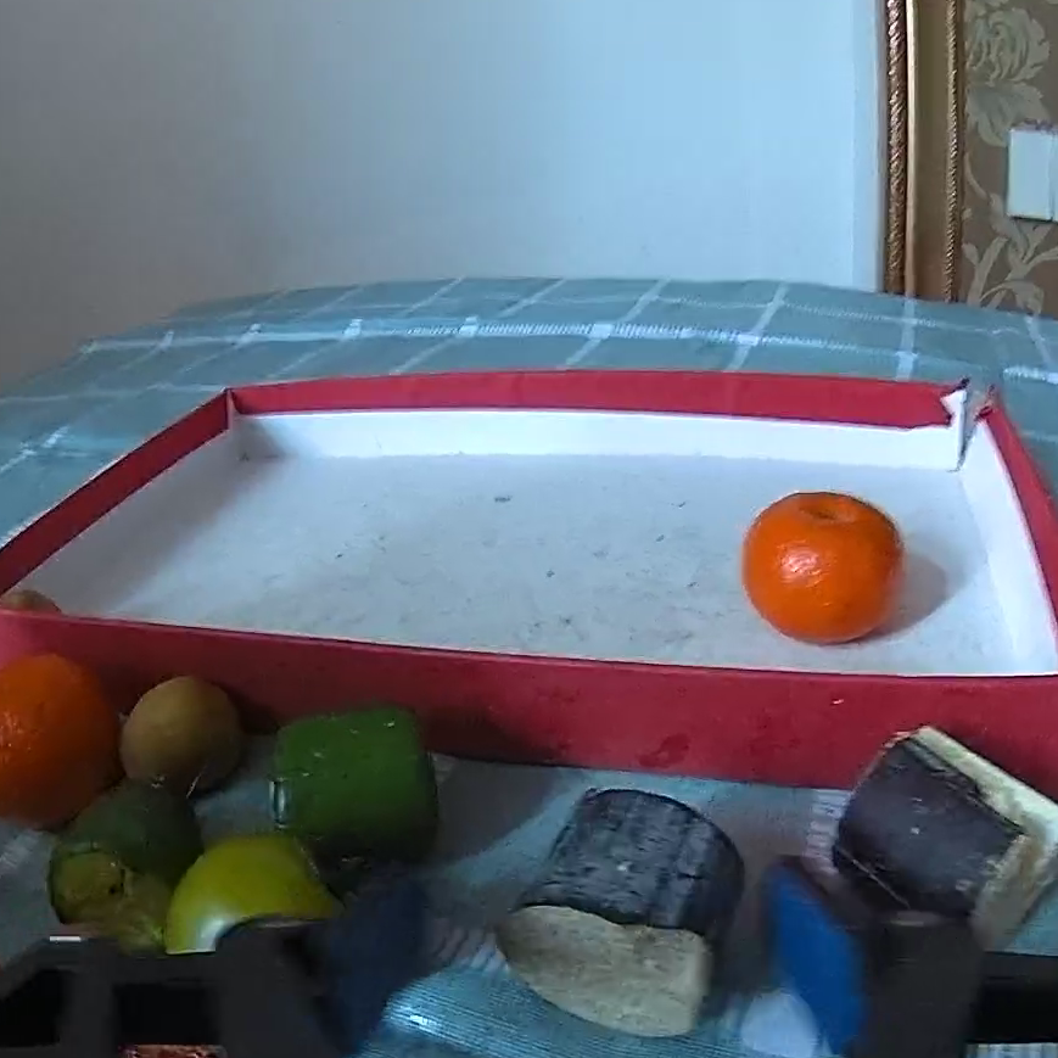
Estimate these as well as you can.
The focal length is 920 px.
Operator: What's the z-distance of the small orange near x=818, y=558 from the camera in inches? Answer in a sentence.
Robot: The camera sees the small orange near x=818, y=558 at a depth of 9in.
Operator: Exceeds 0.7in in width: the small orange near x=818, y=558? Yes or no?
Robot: yes
